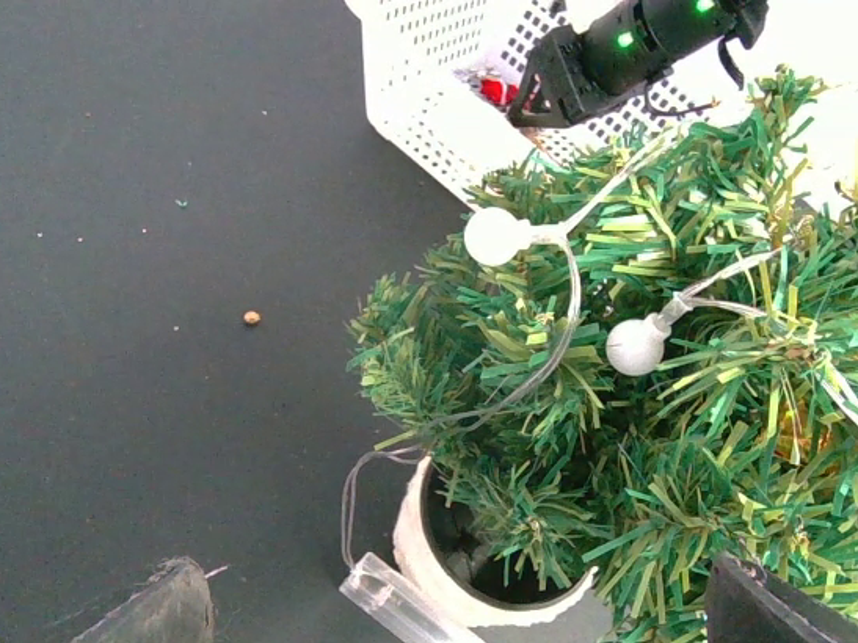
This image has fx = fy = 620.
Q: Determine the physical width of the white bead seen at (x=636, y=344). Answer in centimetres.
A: 1.5 centimetres
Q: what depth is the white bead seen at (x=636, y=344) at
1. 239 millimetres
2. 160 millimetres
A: 2.
